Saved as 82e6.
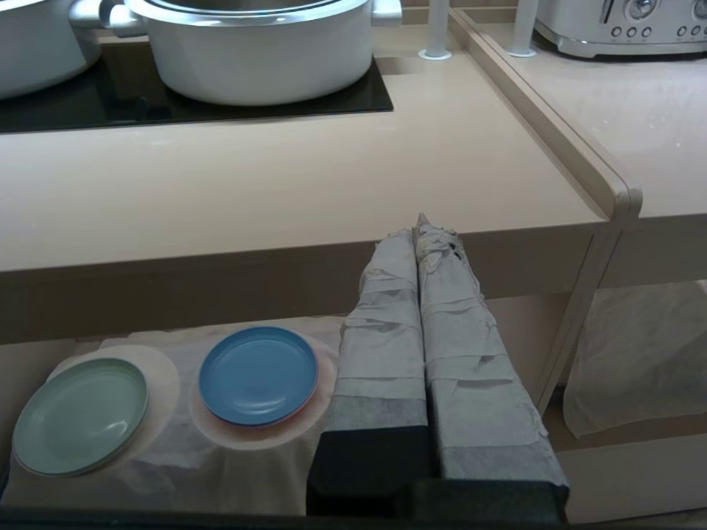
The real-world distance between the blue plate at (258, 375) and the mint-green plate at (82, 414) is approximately 273 mm.
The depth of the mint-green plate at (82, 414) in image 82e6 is 747 mm.
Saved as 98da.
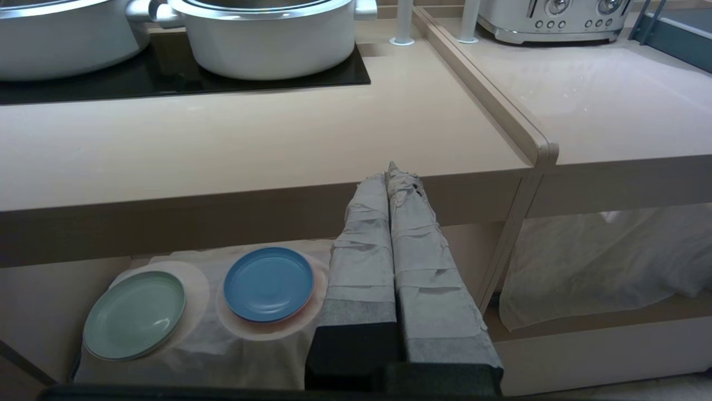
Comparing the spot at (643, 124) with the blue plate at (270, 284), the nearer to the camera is the spot at (643, 124).
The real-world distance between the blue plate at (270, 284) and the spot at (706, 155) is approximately 759 mm.
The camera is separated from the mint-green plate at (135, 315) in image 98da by 725 mm.
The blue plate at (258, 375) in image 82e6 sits 786 mm from the camera.
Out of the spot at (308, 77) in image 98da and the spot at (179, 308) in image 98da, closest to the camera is the spot at (308, 77) in image 98da.
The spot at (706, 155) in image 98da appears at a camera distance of 454 mm.
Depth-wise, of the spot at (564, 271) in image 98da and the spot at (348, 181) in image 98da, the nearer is the spot at (348, 181) in image 98da.
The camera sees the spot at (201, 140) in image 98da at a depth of 478 mm.
